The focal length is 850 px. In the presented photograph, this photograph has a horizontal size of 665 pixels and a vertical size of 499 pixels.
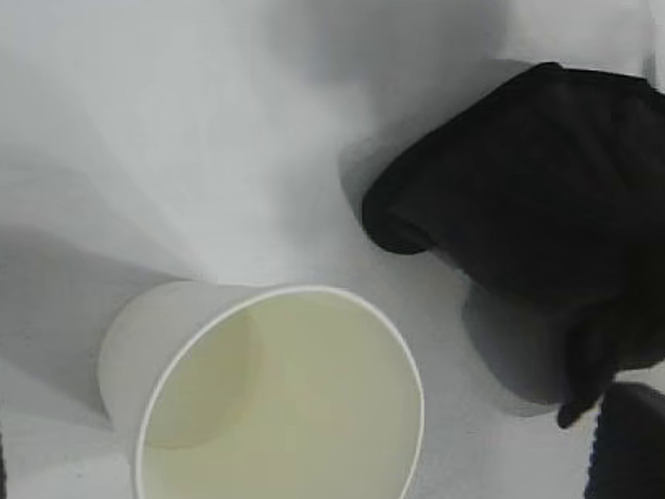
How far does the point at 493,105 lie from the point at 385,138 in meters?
0.042

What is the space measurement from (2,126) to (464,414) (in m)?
0.186

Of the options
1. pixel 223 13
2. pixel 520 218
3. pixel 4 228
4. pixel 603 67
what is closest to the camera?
pixel 4 228

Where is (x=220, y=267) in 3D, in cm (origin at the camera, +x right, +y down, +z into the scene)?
(-3.4, 0.5, 25.7)

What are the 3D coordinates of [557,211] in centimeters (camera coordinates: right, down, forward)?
(7.2, -1.2, 27.4)

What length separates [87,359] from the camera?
0.239m

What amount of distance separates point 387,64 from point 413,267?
0.227 feet

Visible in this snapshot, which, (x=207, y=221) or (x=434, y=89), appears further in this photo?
(x=434, y=89)

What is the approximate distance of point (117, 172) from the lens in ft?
0.782

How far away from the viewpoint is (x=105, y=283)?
0.239 m

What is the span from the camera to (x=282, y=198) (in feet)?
0.870

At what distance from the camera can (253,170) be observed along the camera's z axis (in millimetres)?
259

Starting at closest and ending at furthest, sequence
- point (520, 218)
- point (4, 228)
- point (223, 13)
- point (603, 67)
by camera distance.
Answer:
point (4, 228) → point (223, 13) → point (520, 218) → point (603, 67)

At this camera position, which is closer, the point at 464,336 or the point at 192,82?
the point at 192,82

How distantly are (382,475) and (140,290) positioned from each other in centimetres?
8.9

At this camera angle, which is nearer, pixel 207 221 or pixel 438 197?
pixel 207 221

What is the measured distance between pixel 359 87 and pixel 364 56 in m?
0.010

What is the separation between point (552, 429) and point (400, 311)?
0.088 metres

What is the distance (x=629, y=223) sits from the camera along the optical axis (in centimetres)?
26.5

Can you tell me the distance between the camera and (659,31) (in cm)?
33.9

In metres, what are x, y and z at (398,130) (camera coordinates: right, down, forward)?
(0.022, -0.040, 0.284)

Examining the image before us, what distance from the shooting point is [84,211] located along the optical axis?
235mm

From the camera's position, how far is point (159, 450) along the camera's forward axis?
24.7 centimetres
